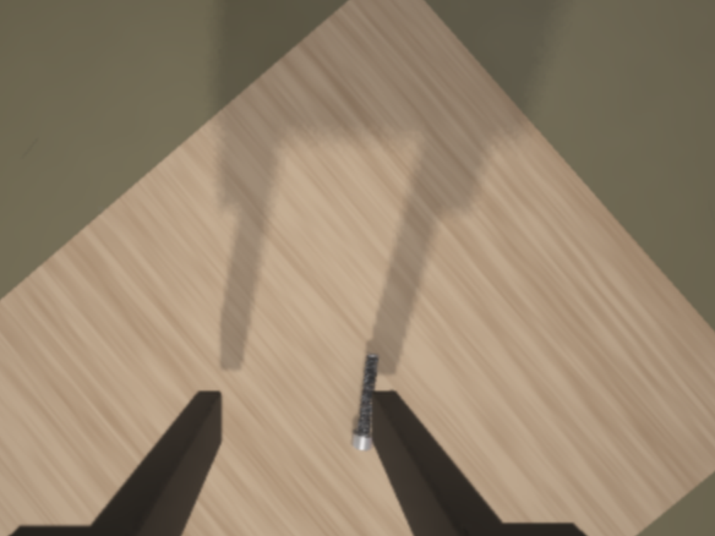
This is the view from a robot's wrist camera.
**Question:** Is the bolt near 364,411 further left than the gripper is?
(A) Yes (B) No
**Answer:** B

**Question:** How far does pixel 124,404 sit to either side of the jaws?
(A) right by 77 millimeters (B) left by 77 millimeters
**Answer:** B

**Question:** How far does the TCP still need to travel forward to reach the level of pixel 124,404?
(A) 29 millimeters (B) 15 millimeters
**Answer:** A

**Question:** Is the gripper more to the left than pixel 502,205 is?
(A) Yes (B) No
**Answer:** A

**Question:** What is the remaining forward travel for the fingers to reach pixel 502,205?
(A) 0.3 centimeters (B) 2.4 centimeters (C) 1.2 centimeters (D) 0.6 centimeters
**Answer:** B

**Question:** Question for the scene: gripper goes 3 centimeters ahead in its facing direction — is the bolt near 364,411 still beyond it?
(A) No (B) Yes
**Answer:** A

